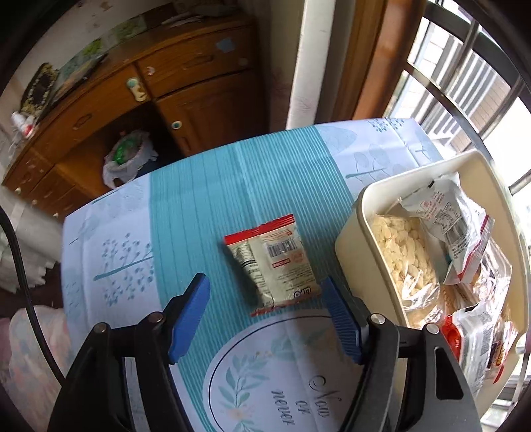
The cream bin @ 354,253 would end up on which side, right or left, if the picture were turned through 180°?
Left
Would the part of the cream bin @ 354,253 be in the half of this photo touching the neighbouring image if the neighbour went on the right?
Yes
